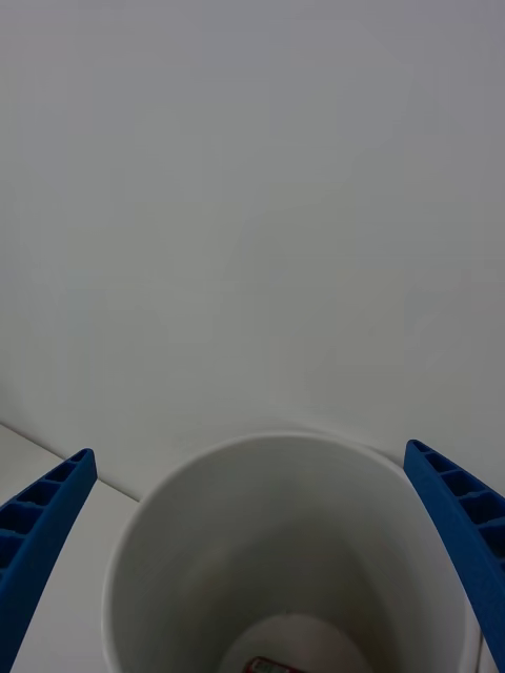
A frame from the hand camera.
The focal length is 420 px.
Measured from the camera, the farther of the surface at (20, 101) and the surface at (398, 158) is the surface at (20, 101).
The distance between the lens and the surface at (429, 567) is 25.0 centimeters.
The surface at (429, 603) sits 24.9 centimeters from the camera.
Relative to the camera, the surface at (334, 406) sits at a depth of 31.2 centimeters.
